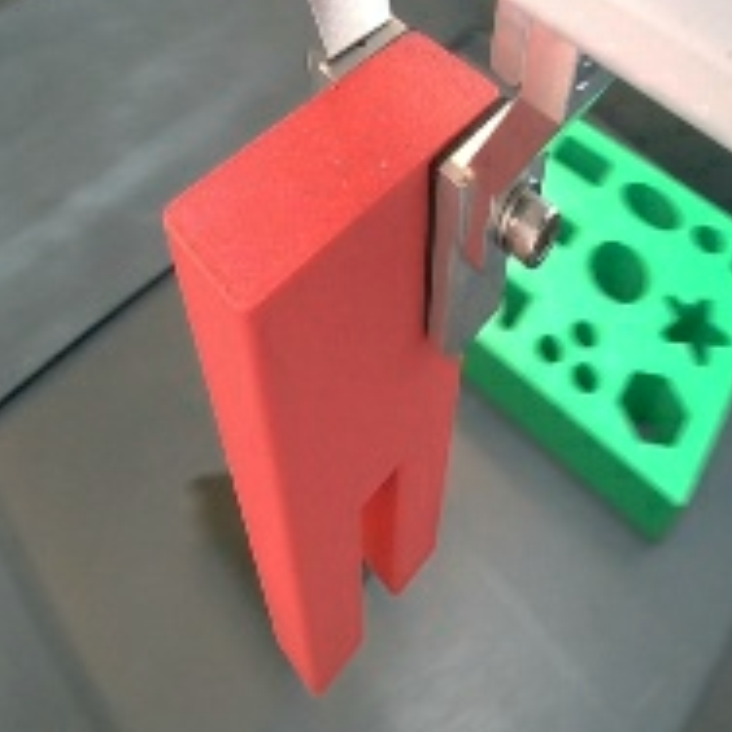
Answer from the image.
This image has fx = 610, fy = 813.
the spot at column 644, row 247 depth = 0.518 meters
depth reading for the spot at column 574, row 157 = 0.603 meters
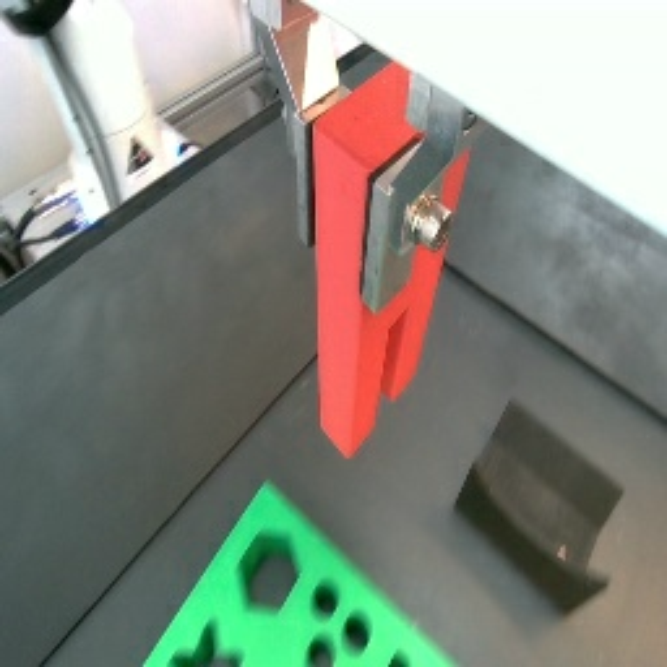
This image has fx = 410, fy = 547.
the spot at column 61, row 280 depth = 0.371 meters
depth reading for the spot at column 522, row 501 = 0.419 meters
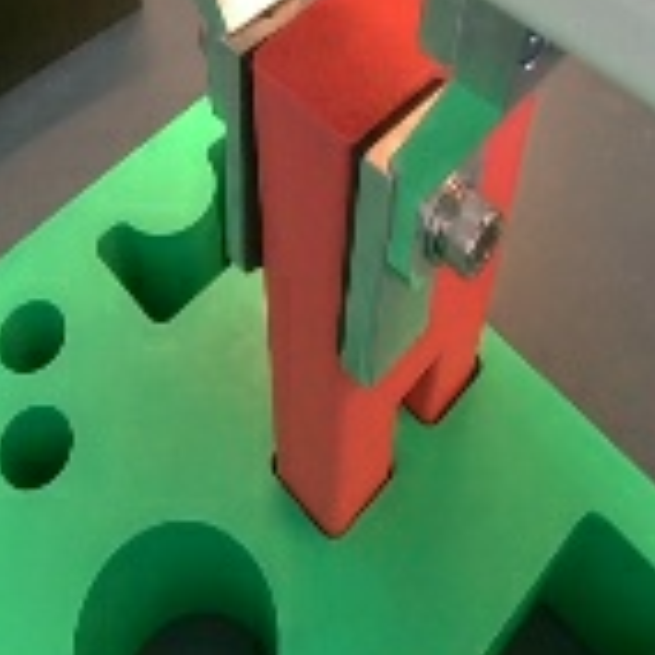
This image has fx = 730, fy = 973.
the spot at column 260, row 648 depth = 0.223 meters
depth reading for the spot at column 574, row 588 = 0.223 meters
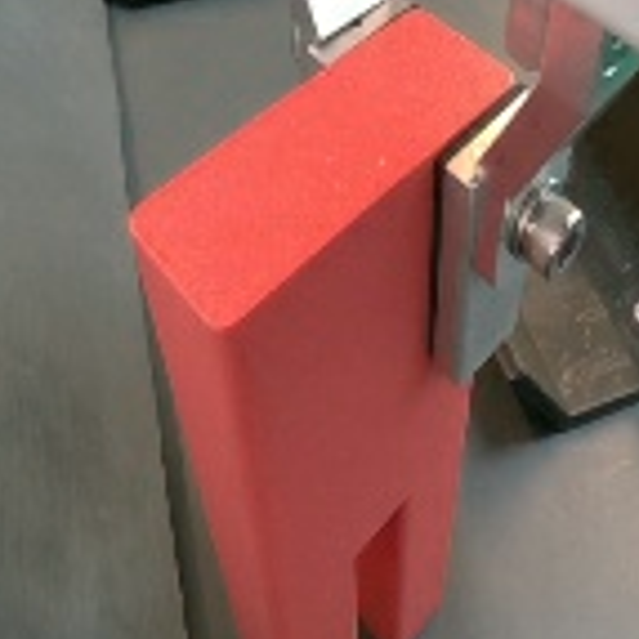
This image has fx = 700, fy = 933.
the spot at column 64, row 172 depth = 0.314 meters
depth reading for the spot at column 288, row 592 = 0.153 meters
